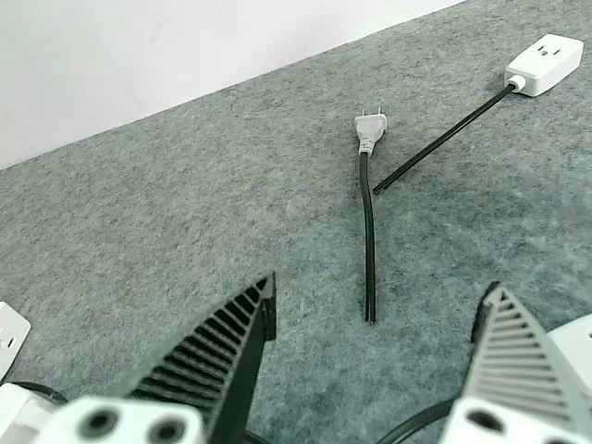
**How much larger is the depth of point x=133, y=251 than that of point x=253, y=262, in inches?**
1.6

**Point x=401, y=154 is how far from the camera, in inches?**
11.5

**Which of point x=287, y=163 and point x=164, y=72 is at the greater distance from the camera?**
point x=164, y=72

